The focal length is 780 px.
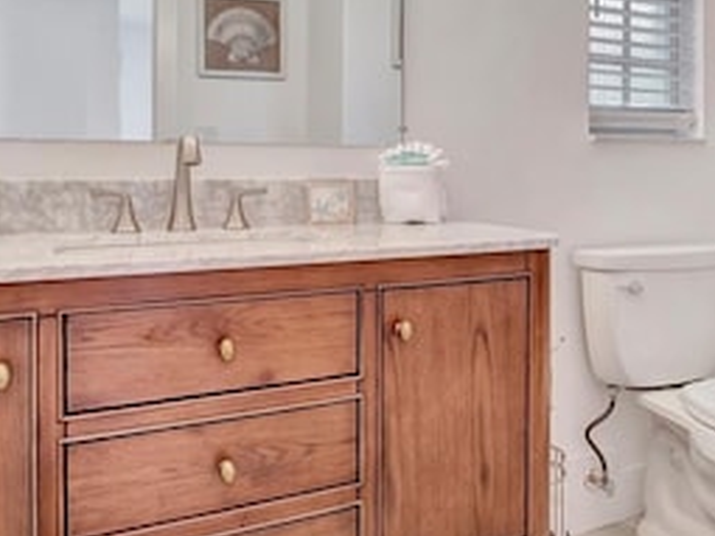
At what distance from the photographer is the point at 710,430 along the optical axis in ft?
5.71

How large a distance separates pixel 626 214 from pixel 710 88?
1.73ft

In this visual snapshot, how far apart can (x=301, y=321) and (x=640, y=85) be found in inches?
58.1

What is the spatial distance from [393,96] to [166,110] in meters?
0.52

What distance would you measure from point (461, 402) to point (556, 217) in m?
0.83

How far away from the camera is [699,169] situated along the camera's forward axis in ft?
7.50

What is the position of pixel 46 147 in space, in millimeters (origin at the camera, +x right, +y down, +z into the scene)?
(-607, -255, 1681)

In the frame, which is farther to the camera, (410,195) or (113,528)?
(410,195)

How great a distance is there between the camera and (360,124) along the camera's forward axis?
1.87 metres

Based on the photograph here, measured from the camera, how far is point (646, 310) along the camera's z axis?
6.56 ft

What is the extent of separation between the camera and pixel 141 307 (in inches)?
48.5

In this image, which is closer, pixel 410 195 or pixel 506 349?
pixel 506 349

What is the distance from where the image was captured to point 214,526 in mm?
1326

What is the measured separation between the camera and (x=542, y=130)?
2.07 m

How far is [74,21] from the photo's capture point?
1.66 meters

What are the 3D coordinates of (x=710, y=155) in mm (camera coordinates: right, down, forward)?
(1125, -352, 2297)

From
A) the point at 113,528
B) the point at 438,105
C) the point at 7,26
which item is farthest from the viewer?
the point at 438,105

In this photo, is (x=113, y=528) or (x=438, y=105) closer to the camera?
(x=113, y=528)

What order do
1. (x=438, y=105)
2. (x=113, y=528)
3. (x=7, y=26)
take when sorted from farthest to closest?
(x=438, y=105) → (x=7, y=26) → (x=113, y=528)

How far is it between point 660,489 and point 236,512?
4.24ft

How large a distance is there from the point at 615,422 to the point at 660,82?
1.04 metres

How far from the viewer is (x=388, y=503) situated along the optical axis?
56.7 inches

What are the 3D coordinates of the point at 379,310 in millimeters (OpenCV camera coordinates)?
(50, 67, 1388)
